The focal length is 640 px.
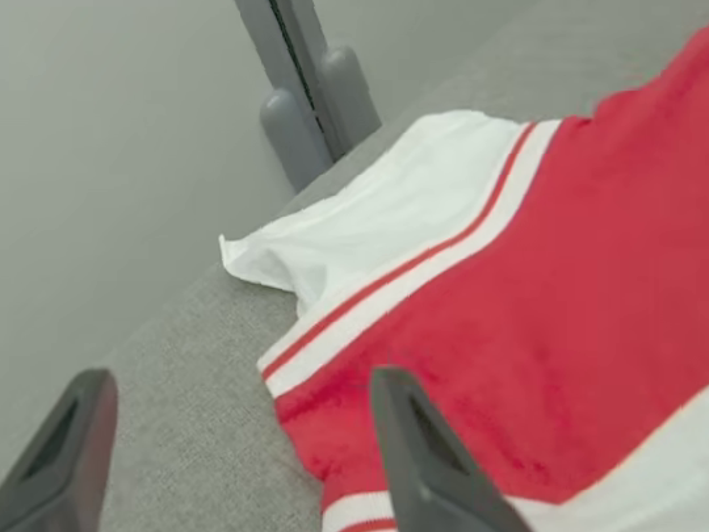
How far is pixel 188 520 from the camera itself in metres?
0.209

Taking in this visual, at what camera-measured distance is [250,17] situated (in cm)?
56.5

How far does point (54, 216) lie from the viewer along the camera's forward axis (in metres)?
0.527

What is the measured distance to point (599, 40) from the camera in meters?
0.314

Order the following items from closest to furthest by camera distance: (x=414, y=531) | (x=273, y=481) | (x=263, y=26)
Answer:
1. (x=414, y=531)
2. (x=273, y=481)
3. (x=263, y=26)

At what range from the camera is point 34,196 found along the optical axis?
1.670ft

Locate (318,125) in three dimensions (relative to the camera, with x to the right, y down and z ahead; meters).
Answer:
(-0.037, -0.136, 0.650)

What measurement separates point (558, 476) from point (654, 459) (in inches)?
0.94

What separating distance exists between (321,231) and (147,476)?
0.125 meters

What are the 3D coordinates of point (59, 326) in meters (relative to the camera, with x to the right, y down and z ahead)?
(-0.277, 0.056, 0.575)

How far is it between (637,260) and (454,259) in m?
0.055

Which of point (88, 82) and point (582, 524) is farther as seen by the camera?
point (88, 82)

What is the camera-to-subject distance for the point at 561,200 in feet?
0.786

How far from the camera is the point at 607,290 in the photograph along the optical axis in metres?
0.209

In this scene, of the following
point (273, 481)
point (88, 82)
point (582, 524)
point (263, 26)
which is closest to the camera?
point (582, 524)

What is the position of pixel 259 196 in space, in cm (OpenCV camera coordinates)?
(-9.5, -6.9, 64.9)

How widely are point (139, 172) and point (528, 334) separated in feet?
1.453

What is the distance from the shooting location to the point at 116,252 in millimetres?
578

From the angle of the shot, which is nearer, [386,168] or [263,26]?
[386,168]

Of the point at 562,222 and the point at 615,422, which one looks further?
the point at 562,222

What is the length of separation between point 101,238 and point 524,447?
47.7 centimetres

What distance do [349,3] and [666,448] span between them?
1.773 feet

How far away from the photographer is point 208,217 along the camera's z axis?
624 mm
